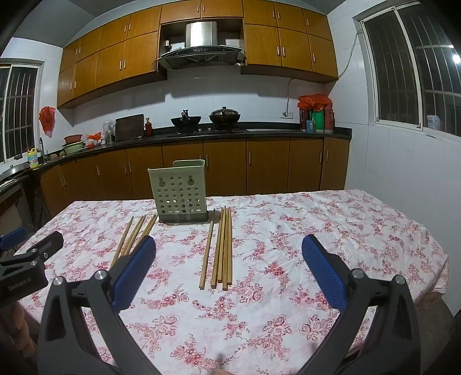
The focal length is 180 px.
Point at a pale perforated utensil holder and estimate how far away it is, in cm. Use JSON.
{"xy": [178, 188], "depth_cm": 40.1}
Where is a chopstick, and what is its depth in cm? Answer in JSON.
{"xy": [210, 231], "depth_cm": 38.9}
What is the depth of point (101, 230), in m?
0.375
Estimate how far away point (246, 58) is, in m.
1.439
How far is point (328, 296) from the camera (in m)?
0.069
